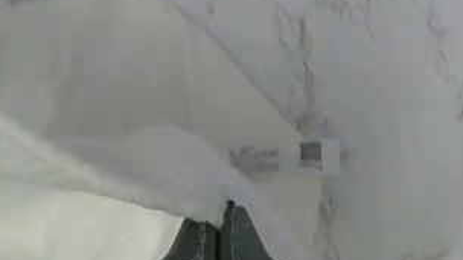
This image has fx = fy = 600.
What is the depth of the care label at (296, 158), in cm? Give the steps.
Physical size ≈ 8.1 cm
Endpoints: (229, 158), (340, 158)
Size in pixels = 340 − 229 = 111 px
Distance from the camera = focal length × physical size / size in pixels = 600 × 8.1 / 111 = 43.8 cm
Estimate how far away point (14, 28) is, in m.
0.509
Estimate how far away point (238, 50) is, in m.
0.461
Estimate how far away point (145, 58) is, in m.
0.476
